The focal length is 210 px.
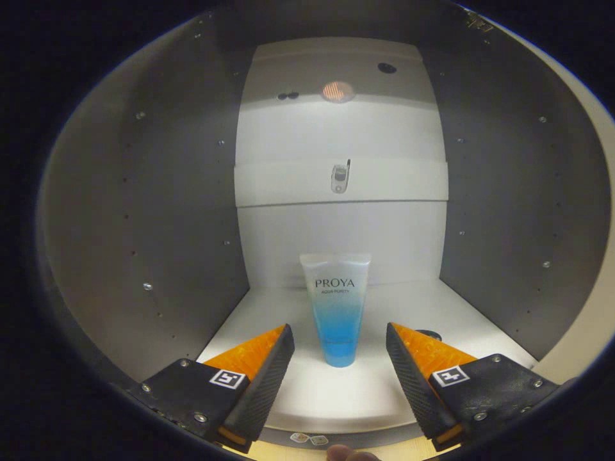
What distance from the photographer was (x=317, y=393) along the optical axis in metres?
0.13

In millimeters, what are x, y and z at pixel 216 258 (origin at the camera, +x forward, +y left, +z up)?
(249, 118, -40)

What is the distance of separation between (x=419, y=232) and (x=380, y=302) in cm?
13.9

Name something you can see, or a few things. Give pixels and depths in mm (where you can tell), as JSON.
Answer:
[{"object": "cabinet", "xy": [369, 390], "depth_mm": 121}, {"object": "white rail", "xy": [286, 184], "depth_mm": 302}, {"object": "white back panel", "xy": [341, 128], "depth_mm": 283}, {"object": "small metal fitting", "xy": [341, 177], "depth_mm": 293}, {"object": "dark round hole cover", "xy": [429, 333]}, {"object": "translucent tube", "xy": [336, 308], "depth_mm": 135}]

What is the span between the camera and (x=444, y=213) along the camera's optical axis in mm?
283

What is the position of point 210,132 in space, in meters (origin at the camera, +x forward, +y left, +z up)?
(0.224, 0.132, 0.144)

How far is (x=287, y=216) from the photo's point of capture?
31.0 centimetres

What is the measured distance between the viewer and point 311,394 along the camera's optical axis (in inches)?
4.90

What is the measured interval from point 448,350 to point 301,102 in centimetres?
38.9

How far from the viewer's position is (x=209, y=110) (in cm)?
20.7

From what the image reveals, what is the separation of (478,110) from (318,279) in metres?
0.30

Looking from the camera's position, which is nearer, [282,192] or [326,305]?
[326,305]

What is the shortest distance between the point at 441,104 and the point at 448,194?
0.626ft

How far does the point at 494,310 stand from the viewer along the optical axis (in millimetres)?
155

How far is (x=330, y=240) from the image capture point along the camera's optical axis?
0.31 m

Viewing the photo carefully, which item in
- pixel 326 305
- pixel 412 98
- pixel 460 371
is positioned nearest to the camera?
pixel 460 371

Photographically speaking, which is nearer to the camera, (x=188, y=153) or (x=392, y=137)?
(x=188, y=153)

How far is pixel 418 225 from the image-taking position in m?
0.29
